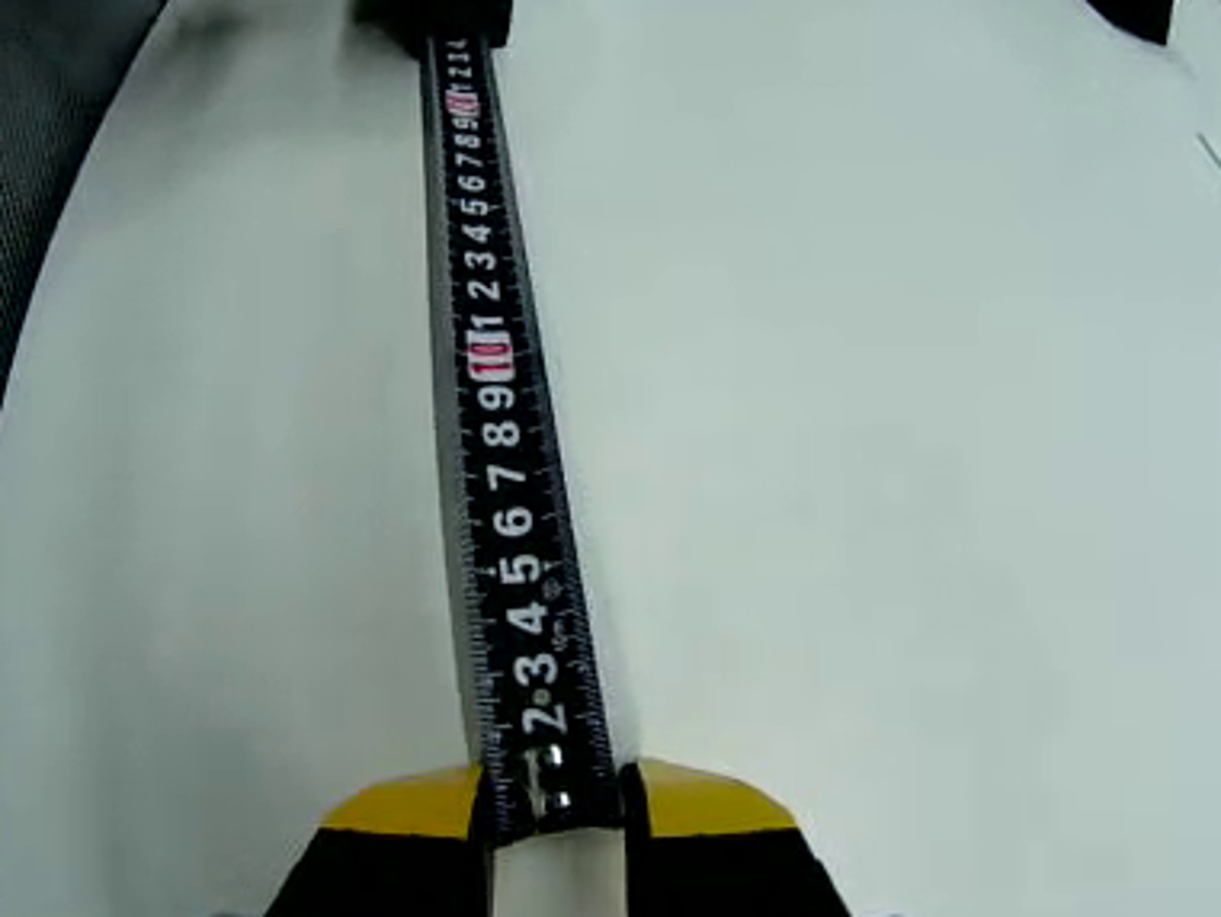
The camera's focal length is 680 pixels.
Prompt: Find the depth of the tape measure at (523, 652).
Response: I'd estimate 0.126 m.

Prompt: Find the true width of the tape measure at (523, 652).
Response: About 0.023 m.

